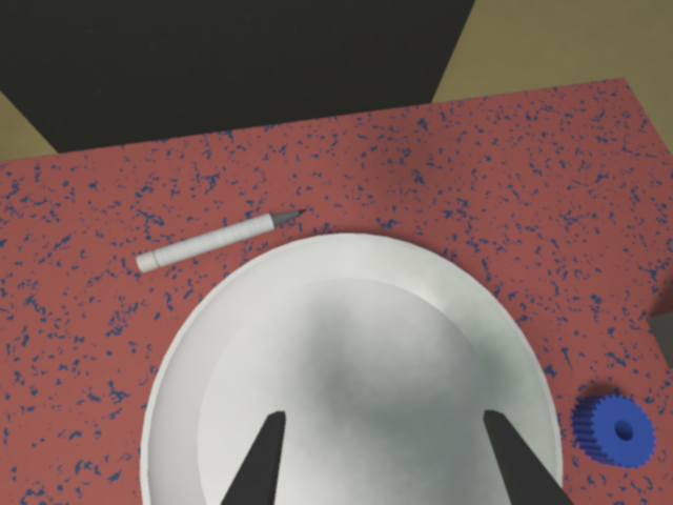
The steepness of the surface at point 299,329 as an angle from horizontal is 0 deg.
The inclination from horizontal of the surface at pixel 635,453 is 0 deg.
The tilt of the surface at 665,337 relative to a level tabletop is 90 deg.
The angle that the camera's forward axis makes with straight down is 22 deg.
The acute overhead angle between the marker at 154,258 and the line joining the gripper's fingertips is 22 deg.
